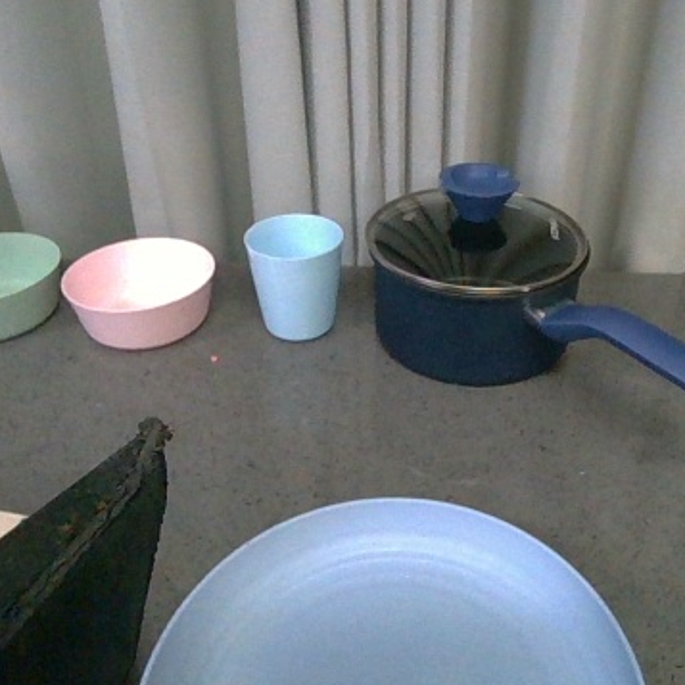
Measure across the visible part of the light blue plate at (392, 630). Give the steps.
True size ~ 21.4 cm
Edge pixels: (173, 616), (614, 616)
Apparent size = 614 - 173 = 441 px
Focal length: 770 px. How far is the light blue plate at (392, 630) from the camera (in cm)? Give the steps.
Distance from the camera = focal length * true size / apparent size = 770 * 21.4 / 441 = 37.4 cm
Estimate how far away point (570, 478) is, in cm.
49.5
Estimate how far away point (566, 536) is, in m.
0.454
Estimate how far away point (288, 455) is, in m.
0.507
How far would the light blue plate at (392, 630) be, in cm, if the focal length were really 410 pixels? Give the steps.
Distance from the camera = focal length * true size / apparent size = 410 * 21.4 / 441 = 19.9 cm
